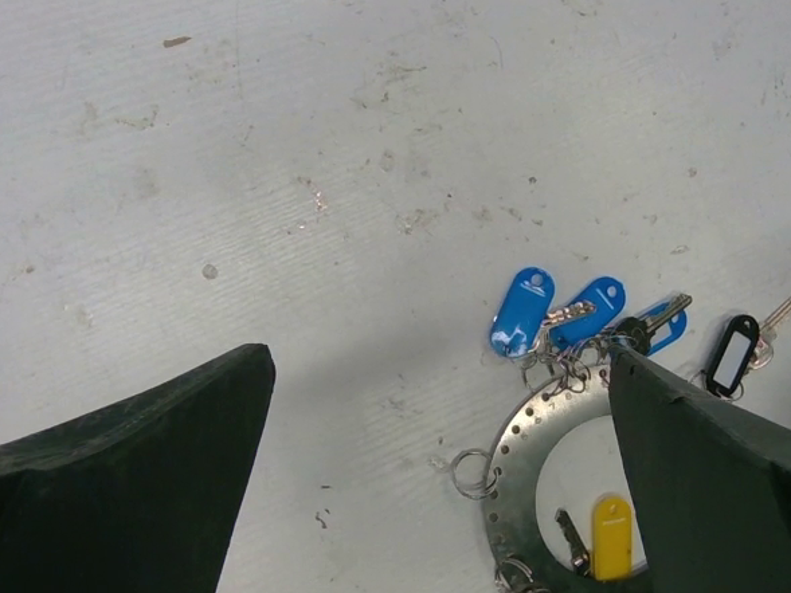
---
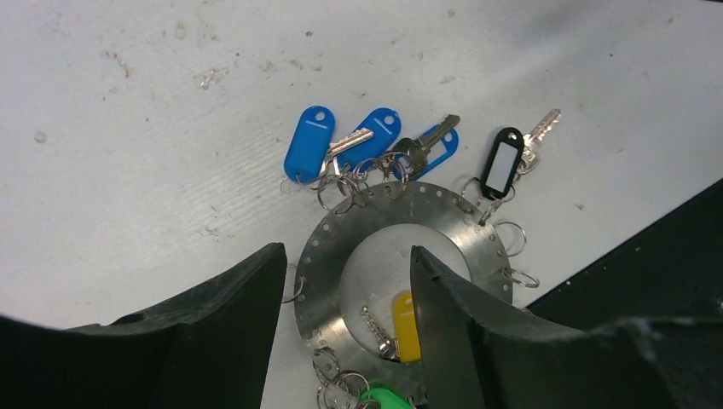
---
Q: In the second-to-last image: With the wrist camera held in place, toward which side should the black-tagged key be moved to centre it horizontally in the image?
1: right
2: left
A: 2: left
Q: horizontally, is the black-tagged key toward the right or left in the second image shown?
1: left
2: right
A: 2: right
